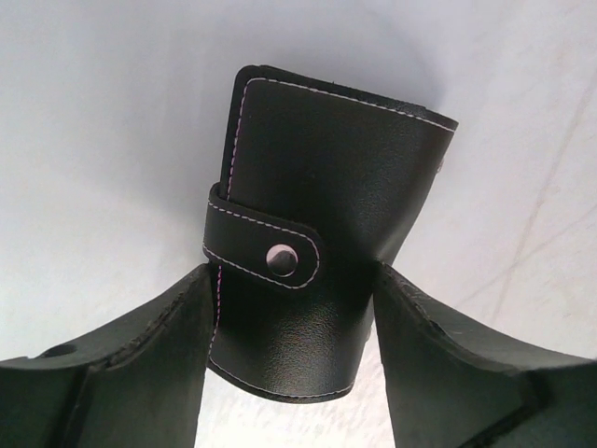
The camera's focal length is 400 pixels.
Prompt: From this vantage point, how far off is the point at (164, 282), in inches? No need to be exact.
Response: 6 in

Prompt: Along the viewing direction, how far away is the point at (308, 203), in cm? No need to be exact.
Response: 12 cm

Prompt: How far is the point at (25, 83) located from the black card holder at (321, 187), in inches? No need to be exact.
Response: 4 in

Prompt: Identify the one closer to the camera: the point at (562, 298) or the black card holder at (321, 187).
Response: the black card holder at (321, 187)

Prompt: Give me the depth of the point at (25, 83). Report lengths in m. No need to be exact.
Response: 0.13 m

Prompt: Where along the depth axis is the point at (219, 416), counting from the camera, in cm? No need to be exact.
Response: 19 cm

